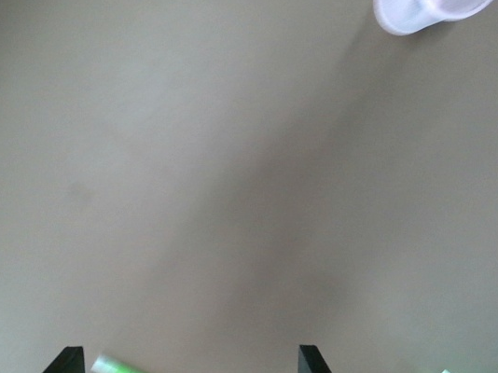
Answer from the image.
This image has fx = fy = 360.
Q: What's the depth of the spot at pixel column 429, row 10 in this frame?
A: Roughly 387 mm from the viewpoint.
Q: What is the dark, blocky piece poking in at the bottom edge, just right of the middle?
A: a gripper finger
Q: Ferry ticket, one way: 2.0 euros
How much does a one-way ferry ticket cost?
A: A one-way ferry ticket costs 2.0 euros.
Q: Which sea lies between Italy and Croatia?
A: the Adriatic Sea
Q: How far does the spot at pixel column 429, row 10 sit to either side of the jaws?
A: Should be 241 mm to the right.
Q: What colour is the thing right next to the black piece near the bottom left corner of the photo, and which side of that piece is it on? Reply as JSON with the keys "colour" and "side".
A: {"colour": "green", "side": "right"}
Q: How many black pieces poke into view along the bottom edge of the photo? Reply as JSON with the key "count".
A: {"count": 2}
